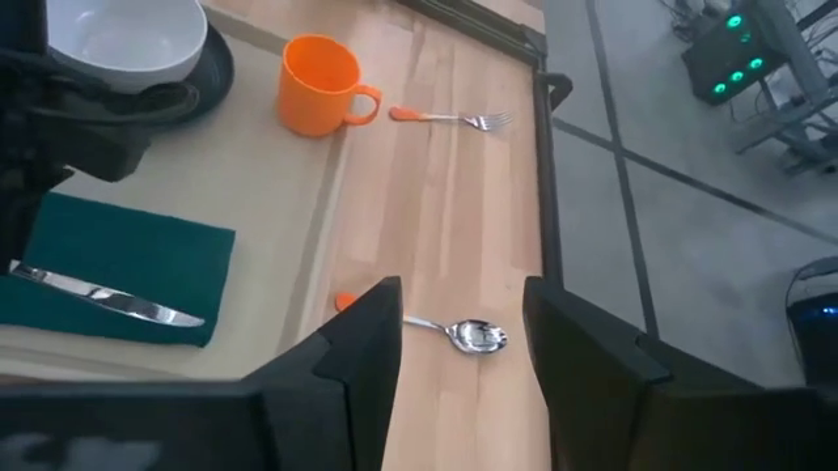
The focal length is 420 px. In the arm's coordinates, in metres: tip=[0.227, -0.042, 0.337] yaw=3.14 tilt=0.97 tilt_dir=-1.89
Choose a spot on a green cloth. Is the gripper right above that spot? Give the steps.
Green cloth: at (155, 255)
Going straight down, the gripper lands at: (275, 431)
Gap right in the picture ≈ -0.137 m
Gap up in the picture ≈ 0.146 m
Picture right, in the arm's axes = (cos(yaw), sin(yaw)) = (cos(3.14), sin(3.14)) = (-1.000, 0.002)
Picture up, in the arm's axes = (-sin(yaw), cos(yaw)) = (-0.002, -1.000)
Move = gap right · picture right + gap up · picture up = -0.137 · (-1.000, 0.002) + 0.146 · (-0.002, -1.000) = (0.137, -0.146) m
New position = tip + move = (0.227, -0.042) + (0.137, -0.146) = (0.364, -0.188) m
Length of the move = √(0.137² + (-0.146)²) = 0.200 m
Lined up (within 0.02 m)? 0.200 ≥ 0.02, so no
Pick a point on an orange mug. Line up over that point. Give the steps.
Orange mug: at (318, 97)
Going straight down, the gripper lands at: (275, 431)
Gap right in the picture ≈ -0.023 m (measured parallel to the ground, though from here the point appears right of the landing spot)
Gap up in the picture ≈ 0.325 m
Picture right, in the arm's axes = (cos(yaw), sin(yaw)) = (cos(3.14), sin(3.14)) = (-1.000, 0.002)
Picture up, in the arm's axes = (-sin(yaw), cos(yaw)) = (-0.002, -1.000)
Move = gap right · picture right + gap up · picture up = -0.023 · (-1.000, 0.002) + 0.325 · (-0.002, -1.000) = (0.022, -0.325) m
New position = tip + move = (0.227, -0.042) + (0.022, -0.325) = (0.249, -0.367) m
Length of the move = √(0.022² + (-0.325)²) = 0.326 m
Lined up already (within 0.02 m)? 0.326 ≥ 0.02, so no
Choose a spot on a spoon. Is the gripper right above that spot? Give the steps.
Spoon: at (478, 338)
Going straight down, the gripper lands at: (275, 431)
Gap right in the picture ≈ 0.215 m
Gap up in the picture ≈ 0.111 m
Picture right, in the arm's axes = (cos(yaw), sin(yaw)) = (cos(3.14), sin(3.14)) = (-1.000, 0.002)
Picture up, in the arm's axes = (-sin(yaw), cos(yaw)) = (-0.002, -1.000)
Move = gap right · picture right + gap up · picture up = 0.215 · (-1.000, 0.002) + 0.111 · (-0.002, -1.000) = (-0.215, -0.111) m
New position = tip + move = (0.227, -0.042) + (-0.215, -0.111) = (0.012, -0.153) m
Length of the move = √((-0.215)² + (-0.111)²) = 0.242 m
Lined up (within 0.02 m)? 0.242 ≥ 0.02, so no
